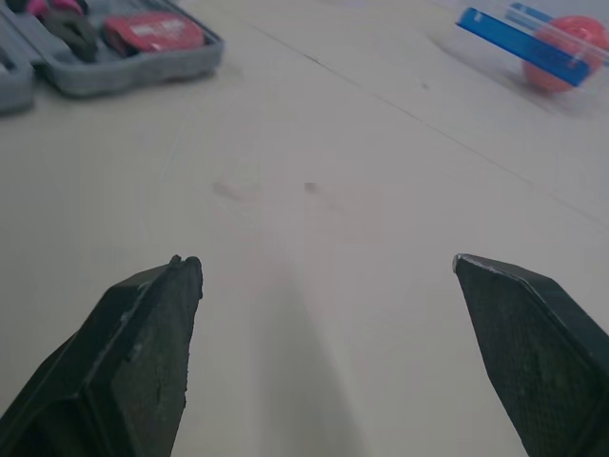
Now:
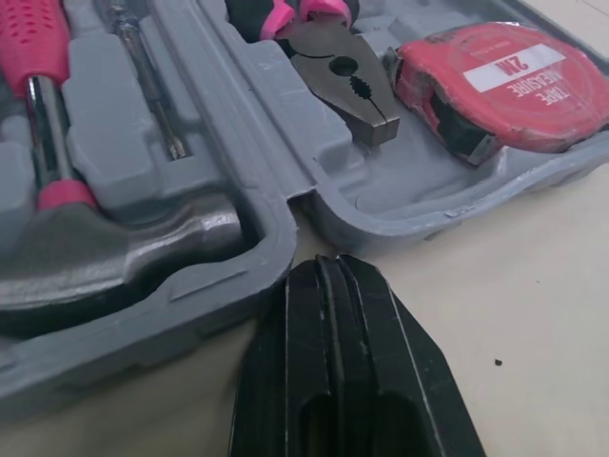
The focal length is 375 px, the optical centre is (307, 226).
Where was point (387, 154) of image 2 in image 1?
[96, 61]
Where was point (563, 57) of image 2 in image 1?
[184, 24]
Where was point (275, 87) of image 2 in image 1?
[30, 31]
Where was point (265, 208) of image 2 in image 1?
[17, 62]
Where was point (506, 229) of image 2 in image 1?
[156, 89]
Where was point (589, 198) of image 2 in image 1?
[203, 81]
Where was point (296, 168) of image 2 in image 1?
[37, 54]
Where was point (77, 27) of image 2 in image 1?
out of view
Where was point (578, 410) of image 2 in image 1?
[167, 133]
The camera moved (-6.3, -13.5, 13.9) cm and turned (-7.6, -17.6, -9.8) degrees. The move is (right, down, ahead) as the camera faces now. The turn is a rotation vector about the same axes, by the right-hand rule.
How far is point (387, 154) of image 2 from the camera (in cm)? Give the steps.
In image 1: (96, 61)
Lens distortion: small
With the camera's turn undone = (96, 61) rotated by (7.6, 17.6, 9.8) degrees = (252, -5)
Shift in y = -5 − 154 = -159 px
Pixels from centre = -5 − 226 = -231 px
Depth = (focal length × move down − pixels from centre × move ahead) ÷ shift = (375 × (-13.5) − (-231) × 13.9) ÷ (-159) = (-5062.5 − (-3210.9)) ÷ (-159) = -1851.6 ÷ (-159) = 11.6 cm
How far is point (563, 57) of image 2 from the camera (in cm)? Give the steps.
In image 1: (184, 24)
Lens distortion: small
With the camera's turn undone = (184, 24) rotated by (7.6, 17.6, 9.8) degrees = (339, -45)
Shift in x = 339 − 563 = -224 px
Pixels from centre = 339 − 307 = 32 px
Depth = (focal length × move right − pixels from centre × move ahead) ÷ shift = (375 × (-6.3) − 32 × 13.9) ÷ (-224) = (-2362.5 − 444.8) ÷ (-224) = -2807.3 ÷ (-224) = 12.5 cm
